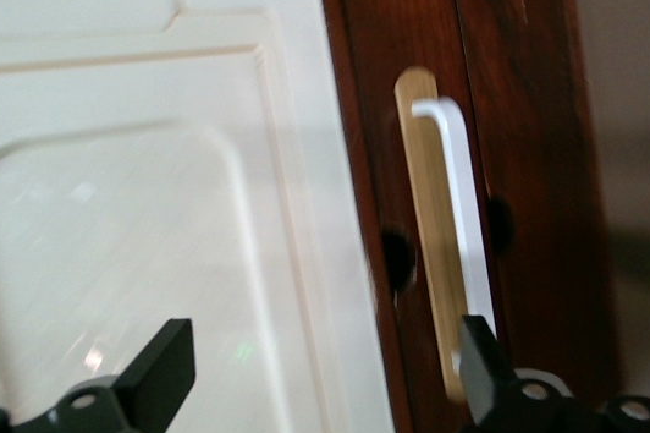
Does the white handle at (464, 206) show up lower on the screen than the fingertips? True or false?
false

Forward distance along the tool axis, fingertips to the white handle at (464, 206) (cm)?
9.4 cm

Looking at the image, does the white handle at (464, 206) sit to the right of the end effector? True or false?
true

